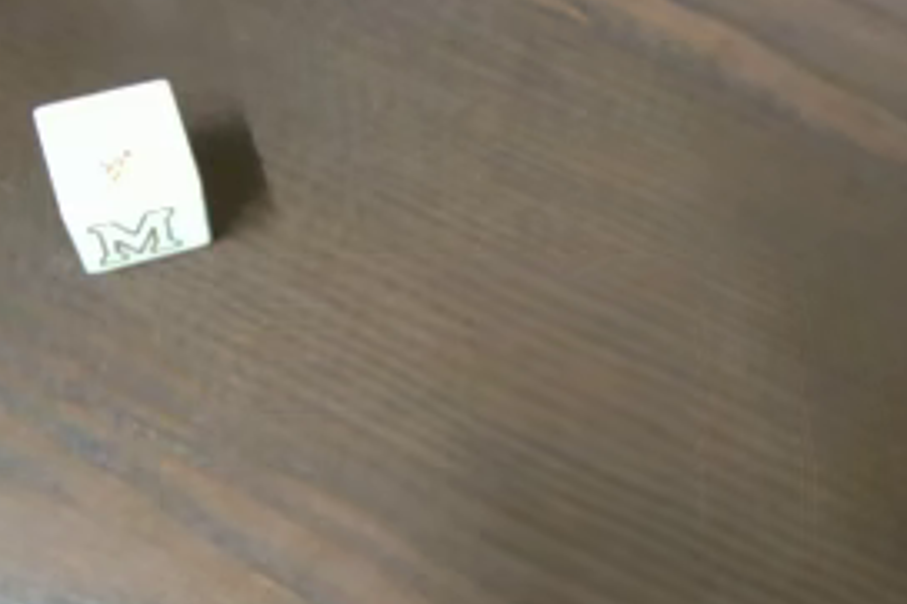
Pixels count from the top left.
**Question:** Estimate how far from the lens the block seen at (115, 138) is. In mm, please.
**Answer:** 239 mm.

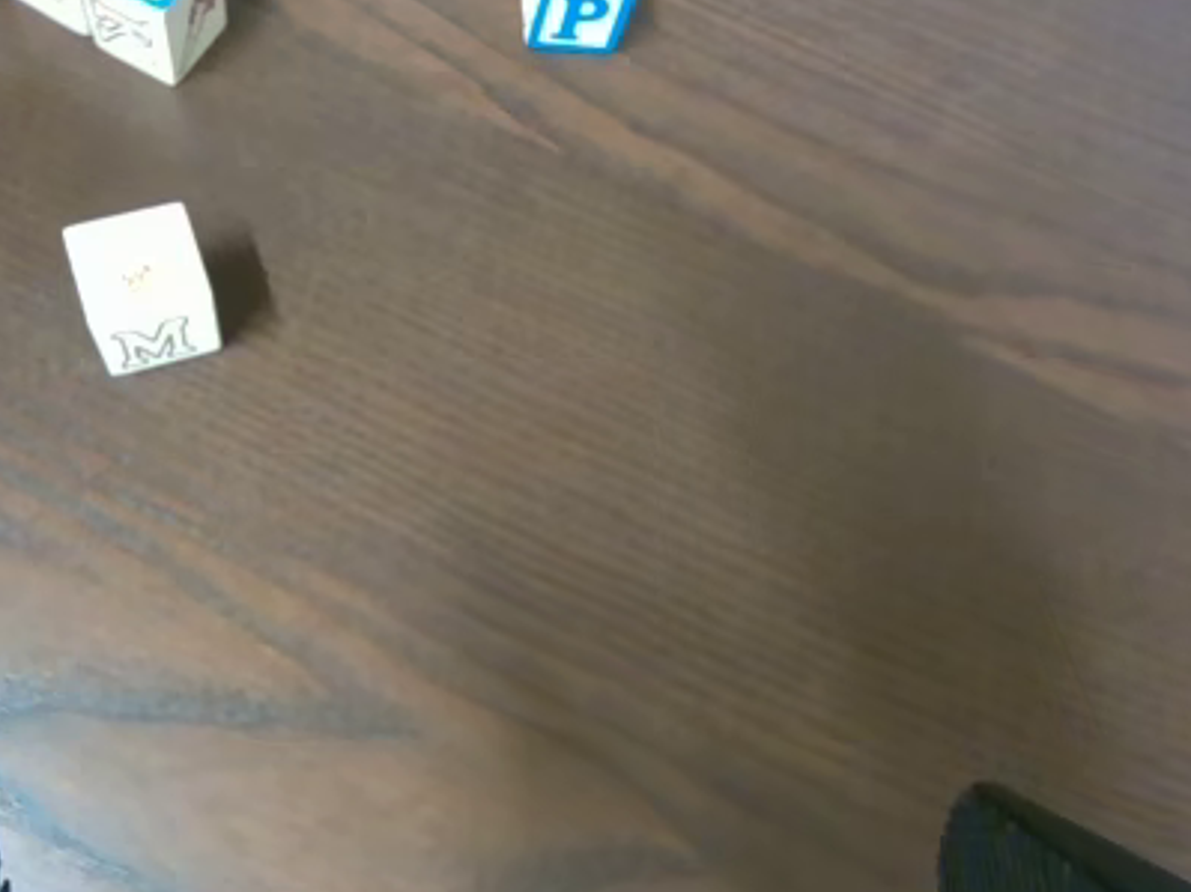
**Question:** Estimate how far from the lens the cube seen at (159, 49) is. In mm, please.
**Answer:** 275 mm.

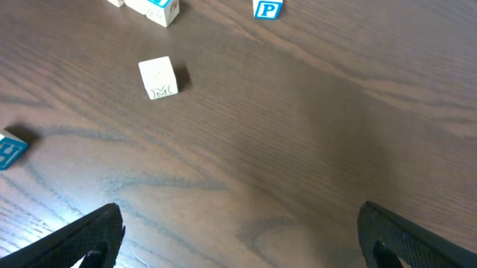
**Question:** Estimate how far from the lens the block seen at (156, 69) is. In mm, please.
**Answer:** 239 mm.

